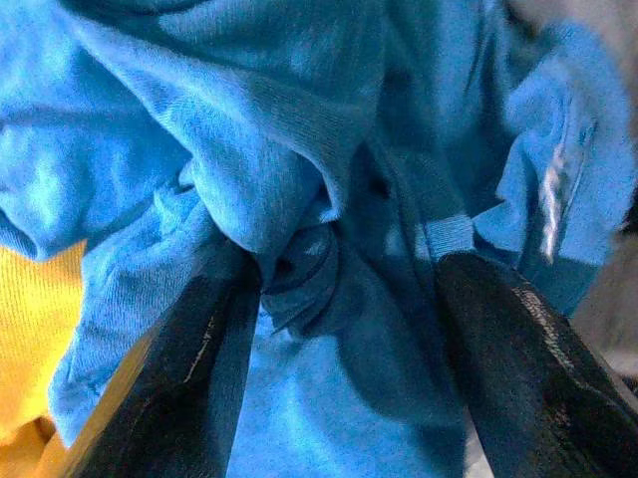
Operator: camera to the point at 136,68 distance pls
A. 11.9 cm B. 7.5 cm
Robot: B
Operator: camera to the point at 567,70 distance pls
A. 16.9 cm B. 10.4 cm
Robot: B
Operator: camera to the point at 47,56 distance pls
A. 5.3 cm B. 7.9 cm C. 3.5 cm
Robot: B
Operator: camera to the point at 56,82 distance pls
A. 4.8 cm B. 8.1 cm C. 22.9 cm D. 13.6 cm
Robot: B
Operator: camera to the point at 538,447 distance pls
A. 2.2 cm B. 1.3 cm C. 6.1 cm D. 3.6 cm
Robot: C
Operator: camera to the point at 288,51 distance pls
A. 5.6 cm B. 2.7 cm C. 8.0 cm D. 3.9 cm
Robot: C
